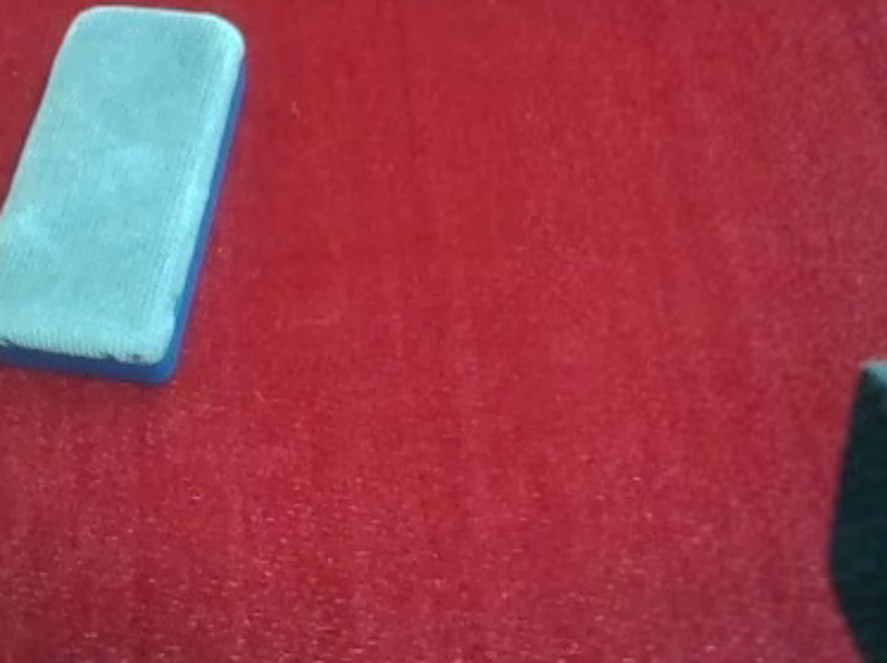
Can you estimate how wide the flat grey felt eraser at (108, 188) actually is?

Around 2.2 inches

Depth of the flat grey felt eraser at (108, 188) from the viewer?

Around 15.8 inches

